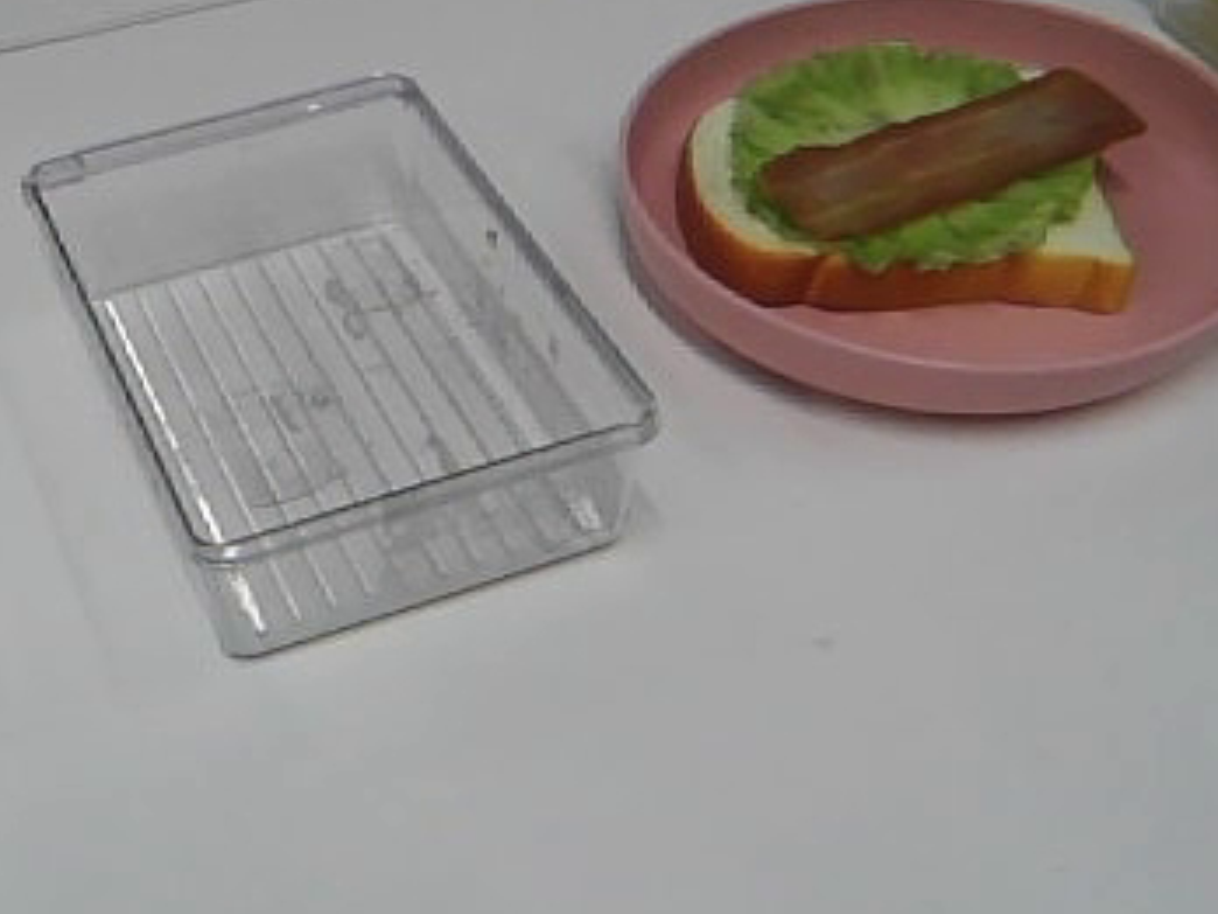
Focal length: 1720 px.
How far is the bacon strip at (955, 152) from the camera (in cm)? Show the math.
Physical size ≈ 12.0 cm
Opposite edges: (783, 206), (1120, 101)
Size in the image = √((1120 - 783)² + (206 - 101)²) = 353 px
Depth = focal length · physical size / size in the image = 1720 · 12.0 / 353 = 58.5 cm
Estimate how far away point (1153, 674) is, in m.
0.46
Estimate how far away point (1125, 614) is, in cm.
47.3
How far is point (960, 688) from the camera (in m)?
0.46
